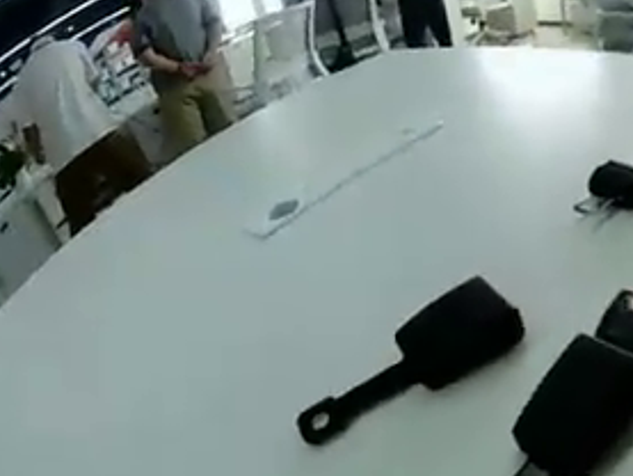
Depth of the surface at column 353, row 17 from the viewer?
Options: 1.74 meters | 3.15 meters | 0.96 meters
3.15 meters
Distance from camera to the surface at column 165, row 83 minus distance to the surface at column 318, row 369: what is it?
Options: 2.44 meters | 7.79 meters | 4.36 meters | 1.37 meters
2.44 meters
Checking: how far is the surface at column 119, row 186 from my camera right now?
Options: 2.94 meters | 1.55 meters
2.94 meters
